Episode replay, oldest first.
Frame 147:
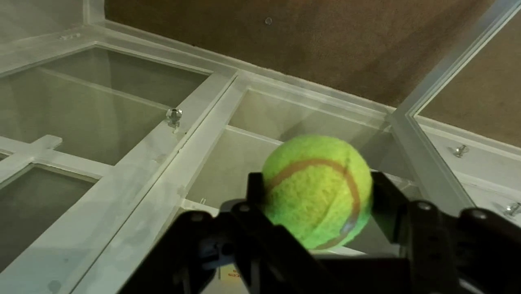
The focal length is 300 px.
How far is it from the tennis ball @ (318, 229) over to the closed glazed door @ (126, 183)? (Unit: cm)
~34.9 cm.

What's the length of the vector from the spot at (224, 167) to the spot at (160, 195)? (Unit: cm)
~33.1 cm.

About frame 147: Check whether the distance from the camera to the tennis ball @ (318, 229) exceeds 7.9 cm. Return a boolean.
True

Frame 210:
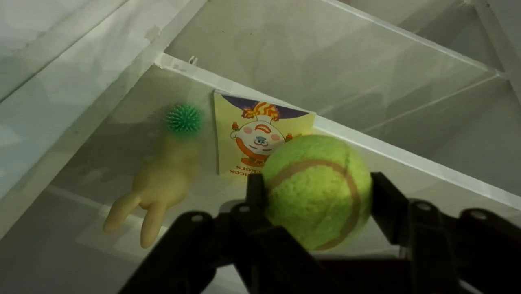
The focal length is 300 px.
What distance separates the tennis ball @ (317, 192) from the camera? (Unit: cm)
~14.6 cm.

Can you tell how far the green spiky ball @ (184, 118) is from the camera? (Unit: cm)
~30.4 cm.

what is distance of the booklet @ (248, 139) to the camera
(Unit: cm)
~33.5 cm.

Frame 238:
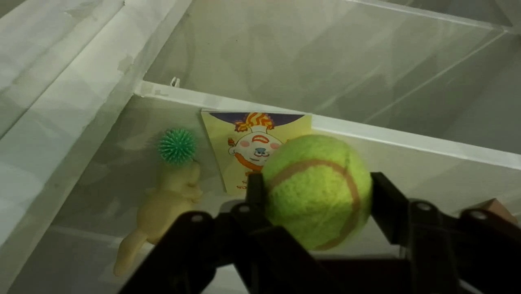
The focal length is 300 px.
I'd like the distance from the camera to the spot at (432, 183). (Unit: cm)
~31.7 cm.

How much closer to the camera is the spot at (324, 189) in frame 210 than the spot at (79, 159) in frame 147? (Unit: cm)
30.2 cm.

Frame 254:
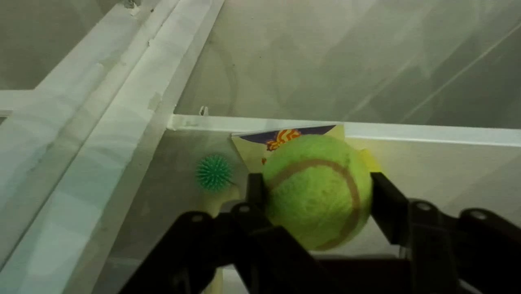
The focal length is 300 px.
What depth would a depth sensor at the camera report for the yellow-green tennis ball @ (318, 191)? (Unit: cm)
~14.2 cm.

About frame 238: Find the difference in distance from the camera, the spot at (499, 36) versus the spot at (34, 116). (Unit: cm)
~24.4 cm.

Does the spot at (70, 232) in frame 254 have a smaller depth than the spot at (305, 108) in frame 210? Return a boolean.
True

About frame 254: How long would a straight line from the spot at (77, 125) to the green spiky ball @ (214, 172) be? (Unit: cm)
~12.5 cm.

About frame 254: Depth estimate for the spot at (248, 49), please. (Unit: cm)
~52.4 cm.

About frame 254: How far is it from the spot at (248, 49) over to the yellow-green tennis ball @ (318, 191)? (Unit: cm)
~43.1 cm.

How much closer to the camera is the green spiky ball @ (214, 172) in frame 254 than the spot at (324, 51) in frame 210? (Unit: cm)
23.1 cm.

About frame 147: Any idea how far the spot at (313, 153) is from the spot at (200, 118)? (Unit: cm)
~51.4 cm.

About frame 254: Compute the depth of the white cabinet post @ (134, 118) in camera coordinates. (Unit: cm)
~25.7 cm.

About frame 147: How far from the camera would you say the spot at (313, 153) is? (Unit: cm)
~15.0 cm.

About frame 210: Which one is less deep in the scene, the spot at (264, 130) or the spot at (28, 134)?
The spot at (28, 134).

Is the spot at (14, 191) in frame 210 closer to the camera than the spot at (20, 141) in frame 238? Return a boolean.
True

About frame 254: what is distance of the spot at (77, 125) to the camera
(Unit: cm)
~23.6 cm.

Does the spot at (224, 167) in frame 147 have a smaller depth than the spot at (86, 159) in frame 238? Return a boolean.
False

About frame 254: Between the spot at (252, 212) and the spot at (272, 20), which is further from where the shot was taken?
The spot at (272, 20).

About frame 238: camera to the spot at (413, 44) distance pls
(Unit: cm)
~48.2 cm.

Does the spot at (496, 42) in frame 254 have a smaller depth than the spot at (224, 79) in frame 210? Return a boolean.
False

